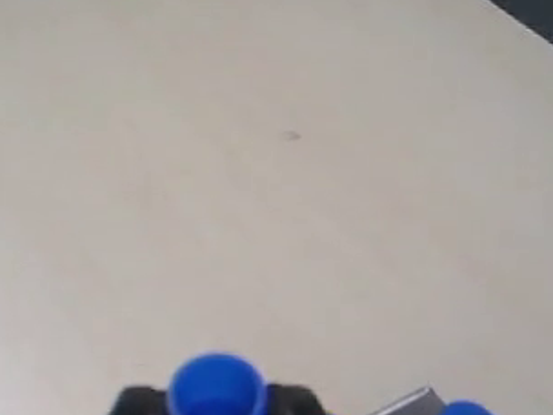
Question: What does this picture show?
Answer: A mostly bare, pale surface with a small dark mark on it, with a rounded blue object between two dark shapes at the bottom edge and part of a grey object and another blue one near the bottom right.

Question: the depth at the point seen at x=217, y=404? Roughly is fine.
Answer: 11 cm

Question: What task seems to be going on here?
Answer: The gripper may be handling a blue object over the pale surface, but the exact task isn't clear.

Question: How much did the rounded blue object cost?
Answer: Can't tell from a photo.

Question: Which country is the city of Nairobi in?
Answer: Nairobi is in Kenya.

